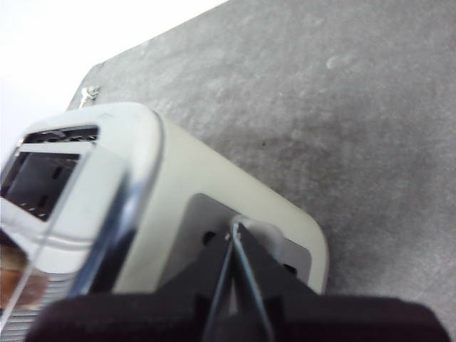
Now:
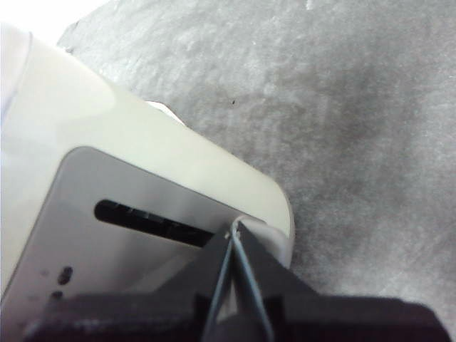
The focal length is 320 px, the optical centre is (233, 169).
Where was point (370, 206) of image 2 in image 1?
[393, 237]
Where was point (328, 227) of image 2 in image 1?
[357, 255]
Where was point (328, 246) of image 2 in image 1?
[357, 271]
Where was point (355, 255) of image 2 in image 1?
[382, 279]
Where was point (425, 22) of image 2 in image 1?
[431, 85]
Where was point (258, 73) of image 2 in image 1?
[285, 120]
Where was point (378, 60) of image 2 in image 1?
[393, 115]
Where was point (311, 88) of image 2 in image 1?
[335, 135]
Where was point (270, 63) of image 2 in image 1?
[296, 112]
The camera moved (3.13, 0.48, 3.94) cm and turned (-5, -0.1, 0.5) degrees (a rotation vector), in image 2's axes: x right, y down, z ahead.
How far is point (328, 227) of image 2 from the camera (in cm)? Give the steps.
In image 1: (357, 255)
Lens distortion: small
With the camera's turn undone = (357, 255) rotated by (5, 0.1, -0.5) degrees = (356, 225)
Parallax in x = 356 - 328 = 28 px
Pixels from centre = 356 - 233 = 123 px
Depth = (focal length · move right - pixels from centre · move ahead) / parallax = (320 · 3.13 - 123 · 3.94) / 28 = (1001.6 - 484.62) / 28 = 516.98 / 28 = 18.5 cm
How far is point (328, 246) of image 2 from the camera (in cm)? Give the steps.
In image 1: (357, 271)
Lens distortion: small
With the camera's turn undone = (357, 271) rotated by (5, 0.1, -0.5) degrees = (355, 240)
Parallax in x = 355 - 328 = 27 px
Pixels from centre = 355 - 233 = 122 px
Depth = (focal length · move right - pixels from centre · move ahead) / parallax = (320 · 3.13 - 122 · 3.94) / 27 = (1001.6 - 480.68) / 27 = 520.92 / 27 = 19.3 cm
